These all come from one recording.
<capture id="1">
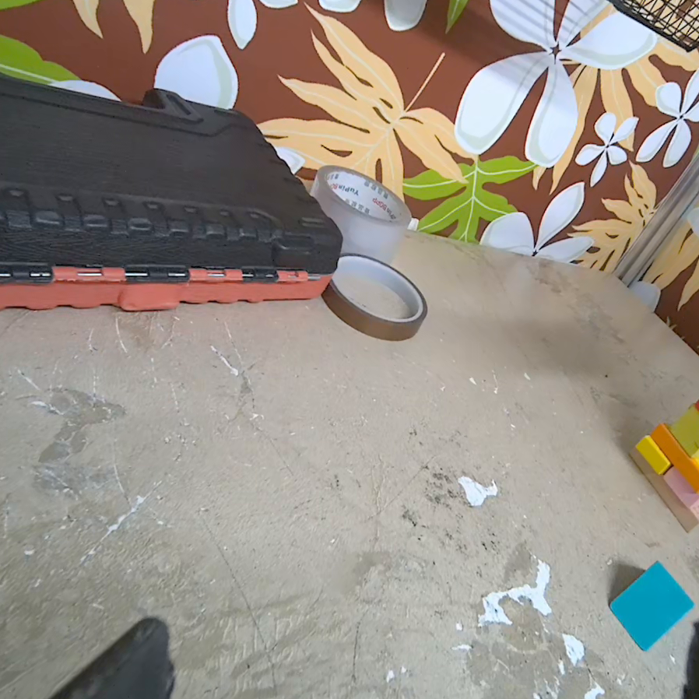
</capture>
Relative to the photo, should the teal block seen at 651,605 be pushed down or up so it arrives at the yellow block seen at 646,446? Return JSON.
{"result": "up"}
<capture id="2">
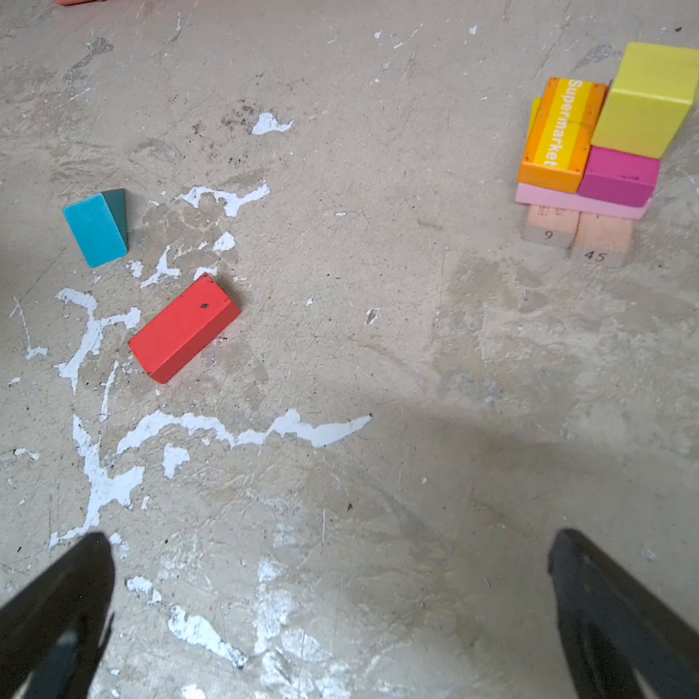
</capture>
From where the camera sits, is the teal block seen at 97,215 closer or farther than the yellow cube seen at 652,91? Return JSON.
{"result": "farther"}
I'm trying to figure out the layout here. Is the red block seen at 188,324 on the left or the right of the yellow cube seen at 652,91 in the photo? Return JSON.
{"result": "left"}
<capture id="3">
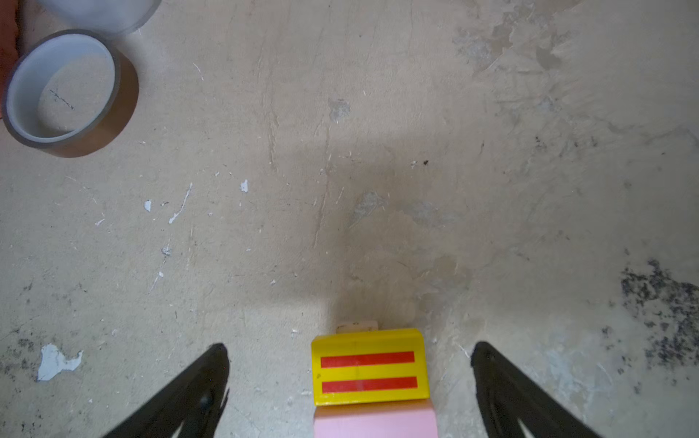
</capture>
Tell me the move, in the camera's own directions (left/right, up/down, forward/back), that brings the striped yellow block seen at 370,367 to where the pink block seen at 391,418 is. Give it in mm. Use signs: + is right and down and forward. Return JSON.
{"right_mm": 10, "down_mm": 20, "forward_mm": -5}
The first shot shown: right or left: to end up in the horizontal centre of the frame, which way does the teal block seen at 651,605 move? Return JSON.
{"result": "left"}
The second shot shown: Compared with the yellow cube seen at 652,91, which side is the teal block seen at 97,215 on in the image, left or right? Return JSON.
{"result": "left"}
